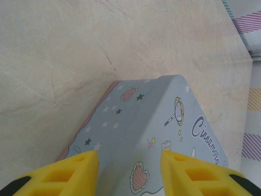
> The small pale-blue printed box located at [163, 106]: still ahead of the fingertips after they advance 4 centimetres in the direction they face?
No
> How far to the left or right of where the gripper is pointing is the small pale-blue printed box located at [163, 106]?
Estimate: 2.3 centimetres right.
